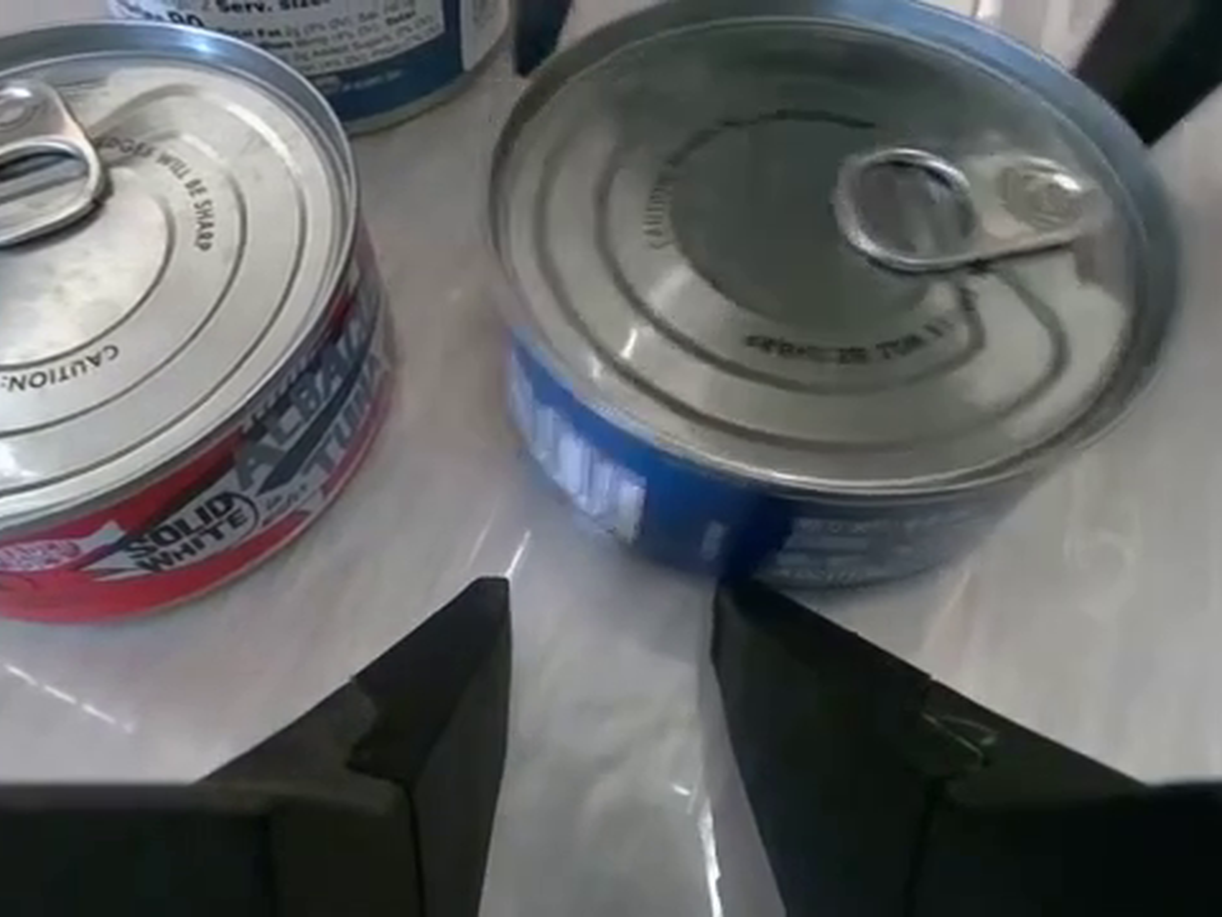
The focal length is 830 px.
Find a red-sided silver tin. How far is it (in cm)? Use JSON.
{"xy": [52, 304], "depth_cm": 10.0}
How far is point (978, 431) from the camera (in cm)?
8.5
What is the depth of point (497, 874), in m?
0.098
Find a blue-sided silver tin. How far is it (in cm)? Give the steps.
Pixel: (823, 281)
Opposite edges: (512, 296), (1177, 296)
Span in the image = 1177 − 512 = 665 px
True span ≈ 7.4 cm
Depth = focal length × true span ÷ span in the image = 830 × 7.4 ÷ 665 = 9.2 cm
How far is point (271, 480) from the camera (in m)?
0.101
